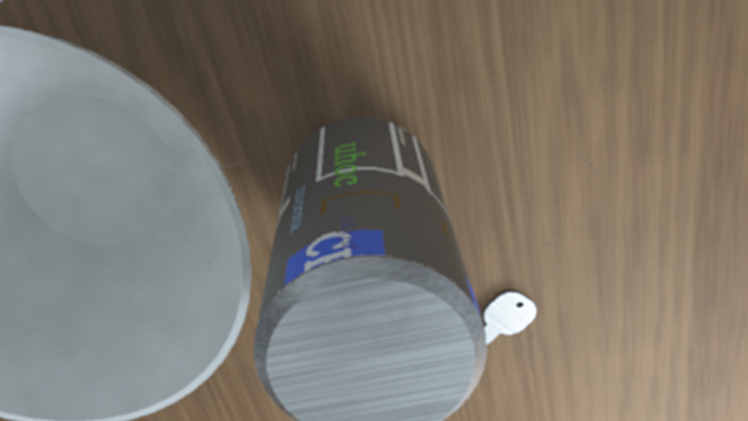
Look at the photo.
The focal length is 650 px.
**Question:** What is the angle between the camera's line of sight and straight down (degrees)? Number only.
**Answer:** 26

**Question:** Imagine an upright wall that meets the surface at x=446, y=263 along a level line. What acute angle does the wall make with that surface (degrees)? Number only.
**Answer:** 0

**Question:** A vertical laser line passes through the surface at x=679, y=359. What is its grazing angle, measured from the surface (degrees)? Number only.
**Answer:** 90

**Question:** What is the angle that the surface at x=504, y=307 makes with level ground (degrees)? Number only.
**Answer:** 0

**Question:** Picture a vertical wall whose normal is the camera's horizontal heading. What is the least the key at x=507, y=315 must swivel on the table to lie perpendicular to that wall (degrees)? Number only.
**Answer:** 43

